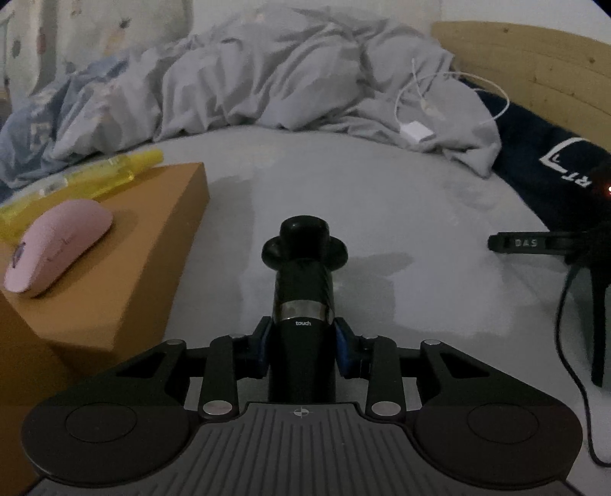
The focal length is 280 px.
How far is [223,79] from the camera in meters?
0.540

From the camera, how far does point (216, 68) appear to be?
535 millimetres

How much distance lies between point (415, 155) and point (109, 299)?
0.488m

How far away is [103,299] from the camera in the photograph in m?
0.140

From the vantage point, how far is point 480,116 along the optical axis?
44.5cm

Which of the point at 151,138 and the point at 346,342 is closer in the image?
the point at 346,342

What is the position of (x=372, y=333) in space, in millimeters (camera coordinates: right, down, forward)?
(46, 53, 182)

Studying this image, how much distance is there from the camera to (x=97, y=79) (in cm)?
58.7

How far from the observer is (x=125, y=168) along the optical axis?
10.39 inches

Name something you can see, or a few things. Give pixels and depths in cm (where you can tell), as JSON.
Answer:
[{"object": "black shaver", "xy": [304, 290], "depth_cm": 12.7}, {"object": "pink mouse", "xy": [57, 246], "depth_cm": 14.9}, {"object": "cable", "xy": [573, 275]}, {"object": "yellow packet", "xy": [88, 177], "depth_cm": 23.5}, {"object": "wooden headboard", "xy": [535, 65]}, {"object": "dark garment", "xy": [554, 168]}]

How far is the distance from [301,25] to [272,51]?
0.407 ft

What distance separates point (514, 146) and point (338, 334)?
1.731 ft

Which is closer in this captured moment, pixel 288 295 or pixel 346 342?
pixel 346 342

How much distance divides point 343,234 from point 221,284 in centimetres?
12.1

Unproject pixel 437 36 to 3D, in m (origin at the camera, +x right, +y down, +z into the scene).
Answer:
(0.527, -0.843, 0.796)

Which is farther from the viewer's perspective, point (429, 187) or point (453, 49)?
point (453, 49)

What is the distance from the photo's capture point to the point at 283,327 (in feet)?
0.378

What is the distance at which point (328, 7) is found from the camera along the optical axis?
2.015ft
